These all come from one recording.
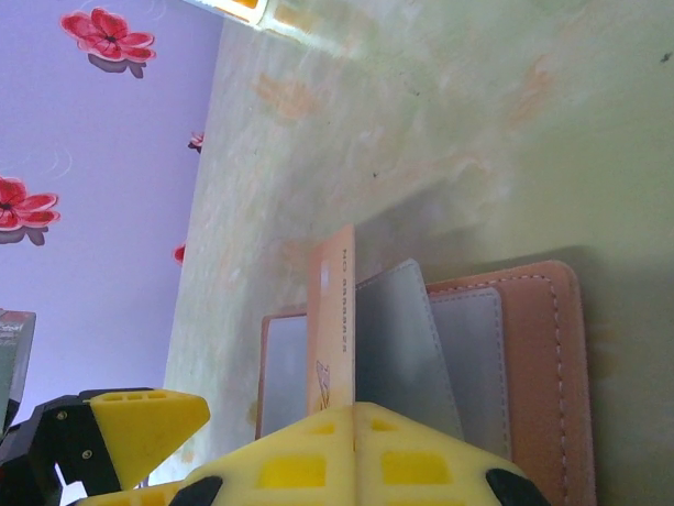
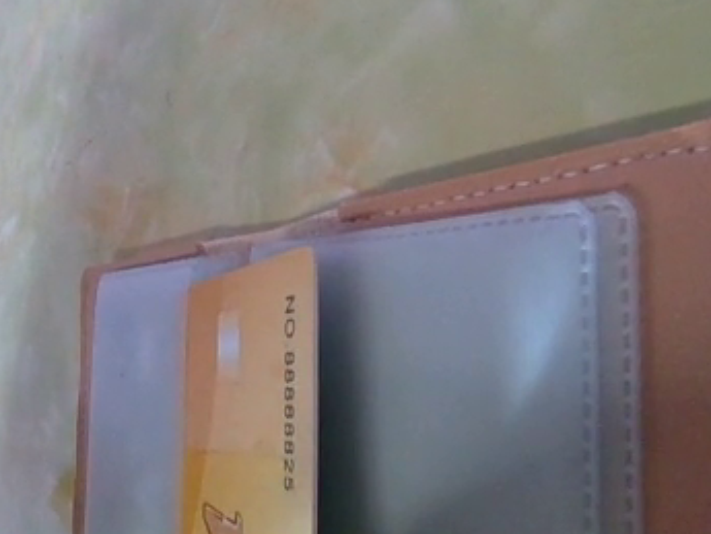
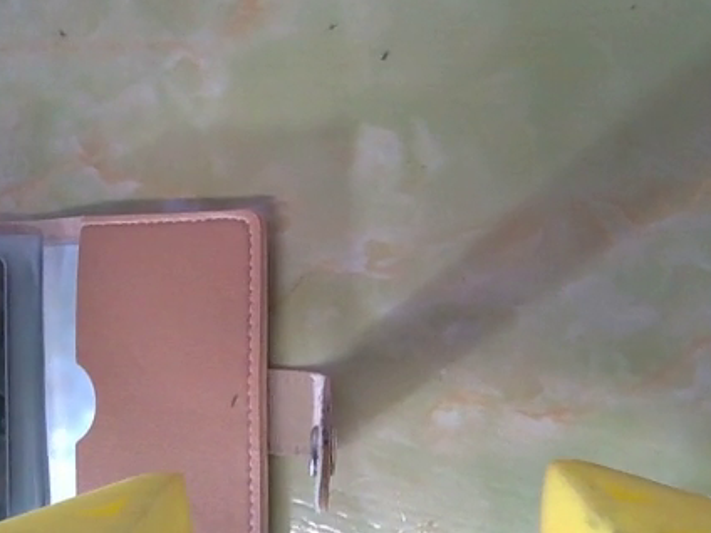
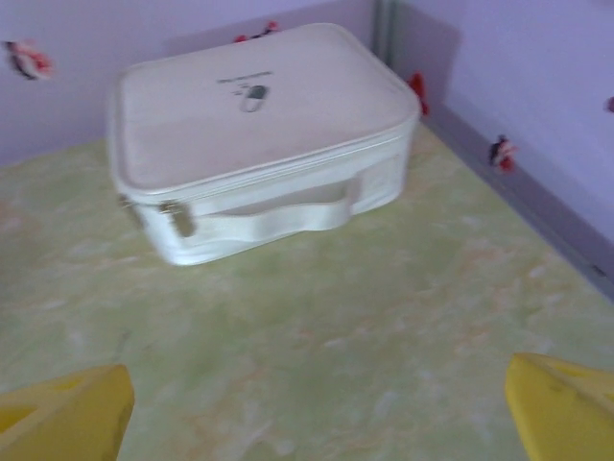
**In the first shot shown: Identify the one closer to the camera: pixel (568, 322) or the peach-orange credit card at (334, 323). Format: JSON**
{"value": "pixel (568, 322)"}

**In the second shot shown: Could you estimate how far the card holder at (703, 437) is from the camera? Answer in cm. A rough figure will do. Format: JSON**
{"value_cm": 7}

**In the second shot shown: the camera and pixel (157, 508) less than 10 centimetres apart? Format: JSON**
{"value": false}

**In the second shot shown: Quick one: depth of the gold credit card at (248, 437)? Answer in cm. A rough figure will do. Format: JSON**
{"value_cm": 12}

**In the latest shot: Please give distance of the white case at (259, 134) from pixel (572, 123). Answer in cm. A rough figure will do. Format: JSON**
{"value_cm": 28}

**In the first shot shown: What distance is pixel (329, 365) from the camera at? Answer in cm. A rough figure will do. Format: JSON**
{"value_cm": 11}

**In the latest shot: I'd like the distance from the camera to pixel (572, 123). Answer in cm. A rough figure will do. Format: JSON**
{"value_cm": 34}

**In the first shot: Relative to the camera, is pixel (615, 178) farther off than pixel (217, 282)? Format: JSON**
{"value": false}

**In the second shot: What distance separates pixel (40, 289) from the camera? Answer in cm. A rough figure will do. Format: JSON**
{"value_cm": 24}

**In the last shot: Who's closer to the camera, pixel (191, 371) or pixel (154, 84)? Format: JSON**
{"value": "pixel (191, 371)"}

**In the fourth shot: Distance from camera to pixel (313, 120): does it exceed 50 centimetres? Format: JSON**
{"value": false}

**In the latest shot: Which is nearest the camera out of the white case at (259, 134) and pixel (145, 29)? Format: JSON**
{"value": "white case at (259, 134)"}

